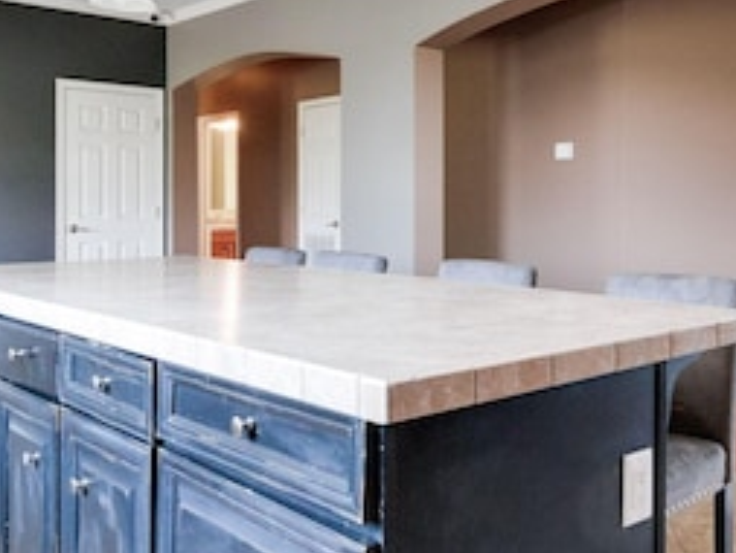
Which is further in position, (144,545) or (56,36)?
(56,36)

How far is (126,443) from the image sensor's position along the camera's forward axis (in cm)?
168

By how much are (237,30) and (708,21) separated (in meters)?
3.40

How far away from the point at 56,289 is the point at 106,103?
4.99 m

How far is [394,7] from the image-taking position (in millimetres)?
4807

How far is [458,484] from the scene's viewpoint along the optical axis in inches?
46.4

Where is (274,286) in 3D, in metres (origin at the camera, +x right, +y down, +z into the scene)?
(-0.23, 0.02, 2.32)

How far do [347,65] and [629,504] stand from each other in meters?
4.21

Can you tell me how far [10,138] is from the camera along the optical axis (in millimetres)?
6642

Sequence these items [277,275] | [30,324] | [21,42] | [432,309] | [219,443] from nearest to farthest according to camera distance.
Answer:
[219,443] → [432,309] → [30,324] → [277,275] → [21,42]

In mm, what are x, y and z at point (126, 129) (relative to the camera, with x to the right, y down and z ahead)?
(-1859, -1203, 7061)

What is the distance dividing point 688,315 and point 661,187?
394cm

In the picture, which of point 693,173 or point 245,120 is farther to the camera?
point 245,120

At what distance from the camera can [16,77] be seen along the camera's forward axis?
6621mm

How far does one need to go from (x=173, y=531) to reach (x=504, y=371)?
2.38ft

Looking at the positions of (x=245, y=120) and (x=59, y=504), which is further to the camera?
(x=245, y=120)

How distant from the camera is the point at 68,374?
1.94 metres

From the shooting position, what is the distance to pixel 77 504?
1885 mm

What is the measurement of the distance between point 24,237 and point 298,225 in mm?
2185

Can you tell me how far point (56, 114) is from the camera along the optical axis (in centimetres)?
677

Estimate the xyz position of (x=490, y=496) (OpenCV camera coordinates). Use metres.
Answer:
(0.19, 0.32, 1.21)

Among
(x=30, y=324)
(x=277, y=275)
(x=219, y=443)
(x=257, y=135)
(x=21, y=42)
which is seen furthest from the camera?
(x=257, y=135)

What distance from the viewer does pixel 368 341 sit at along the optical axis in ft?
4.42
